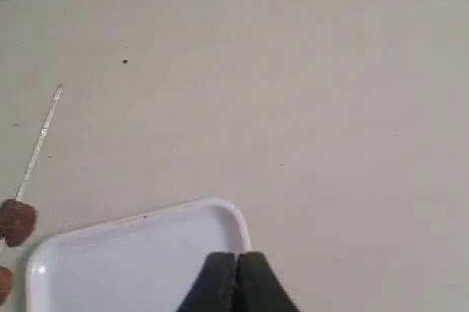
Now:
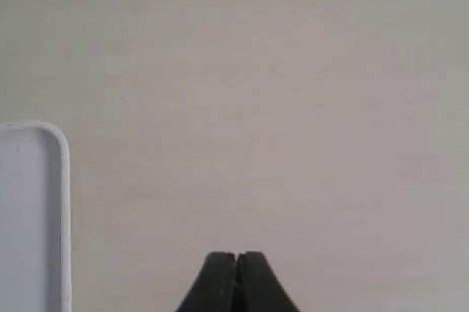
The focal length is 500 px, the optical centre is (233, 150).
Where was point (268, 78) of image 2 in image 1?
[421, 128]
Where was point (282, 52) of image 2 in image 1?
[430, 98]
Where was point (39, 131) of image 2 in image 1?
[214, 209]
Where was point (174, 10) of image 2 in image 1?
[314, 67]
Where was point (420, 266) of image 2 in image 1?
out of view
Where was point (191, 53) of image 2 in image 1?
[339, 110]
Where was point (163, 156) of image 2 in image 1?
[332, 220]
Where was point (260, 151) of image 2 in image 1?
[427, 207]
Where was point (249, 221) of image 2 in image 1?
[429, 280]
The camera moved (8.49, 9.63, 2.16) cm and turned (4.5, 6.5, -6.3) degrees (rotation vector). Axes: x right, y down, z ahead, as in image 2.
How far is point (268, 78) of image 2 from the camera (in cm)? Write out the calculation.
Match in image 1: (421, 128)
Lens distortion: small
Without the rotation = (421, 128) rotated by (-4.5, -6.5, 6.3) degrees = (358, 184)
Shift in y = 184 − 78 = 106 px
Pixels from centre = 184 − 150 = 34 px
Depth = (focal length × move down − pixels from centre × move ahead) ÷ shift = (500 × 9.63 − 34 × 2.16) ÷ 106 = (4815 − 73.44) ÷ 106 = 4741.56 ÷ 106 = 44.7 cm
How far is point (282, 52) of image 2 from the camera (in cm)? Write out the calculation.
Match in image 1: (430, 98)
Lens distortion: small
Without the rotation = (430, 98) rotated by (-4.5, -6.5, 6.3) degrees = (369, 157)
Shift in y = 157 − 52 = 105 px
Pixels from centre = 157 − 150 = 7 px
Depth = (focal length × move down − pixels from centre × move ahead) ÷ shift = (500 × 9.63 − 7 × 2.16) ÷ 105 = (4815 − 15.12) ÷ 105 = 4799.88 ÷ 105 = 45.7 cm
